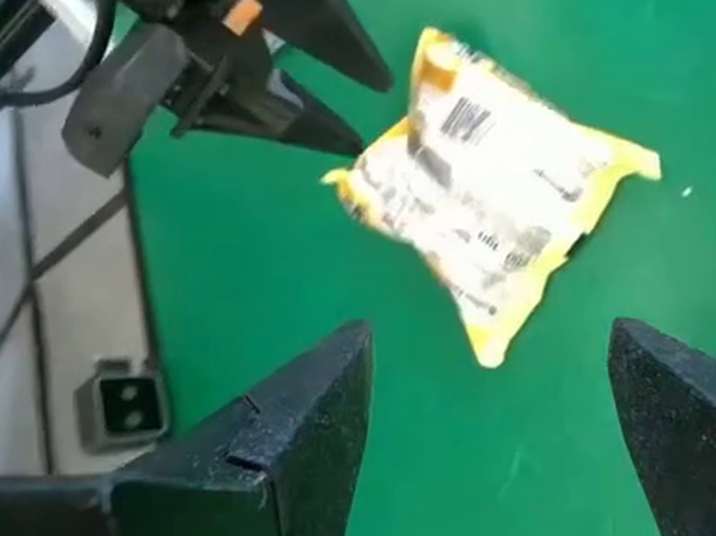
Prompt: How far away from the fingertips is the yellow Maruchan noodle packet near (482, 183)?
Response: 184 millimetres

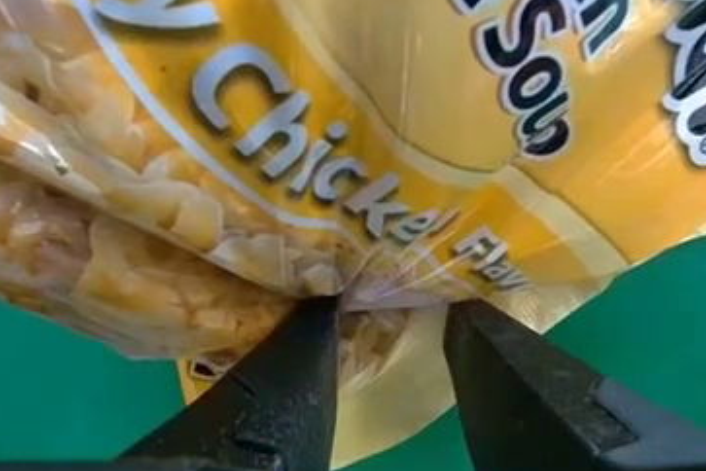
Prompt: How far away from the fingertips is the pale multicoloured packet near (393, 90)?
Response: 51 millimetres

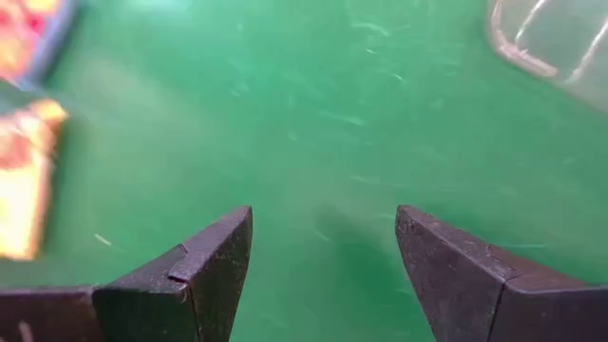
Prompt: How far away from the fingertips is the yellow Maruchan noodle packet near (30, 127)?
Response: 269 millimetres

